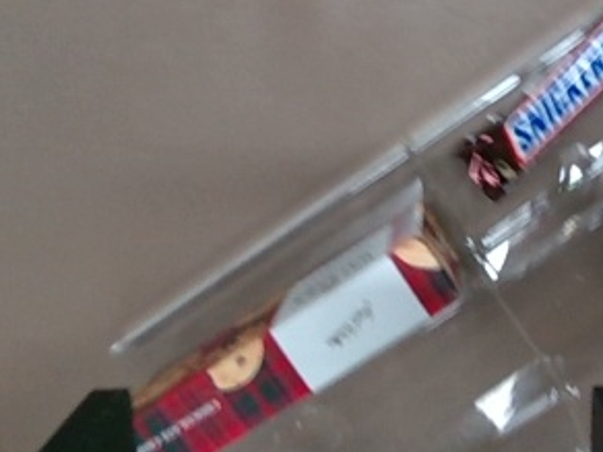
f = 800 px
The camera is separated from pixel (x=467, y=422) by 0.531 m.
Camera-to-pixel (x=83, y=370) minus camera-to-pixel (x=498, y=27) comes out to 0.096 m.
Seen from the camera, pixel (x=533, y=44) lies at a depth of 0.477 m.
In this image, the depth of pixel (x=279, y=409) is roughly 0.435 m.
